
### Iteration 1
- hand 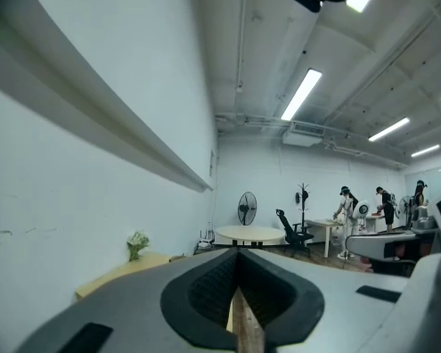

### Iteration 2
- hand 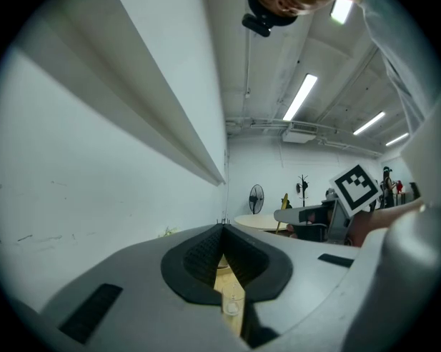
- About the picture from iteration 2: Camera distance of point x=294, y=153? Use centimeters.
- 319 centimetres.
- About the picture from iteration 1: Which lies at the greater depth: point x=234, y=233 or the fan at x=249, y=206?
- The fan at x=249, y=206.
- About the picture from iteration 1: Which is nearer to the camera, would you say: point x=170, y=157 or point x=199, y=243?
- Point x=170, y=157.
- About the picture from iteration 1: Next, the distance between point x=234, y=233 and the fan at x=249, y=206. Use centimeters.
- 144 centimetres.
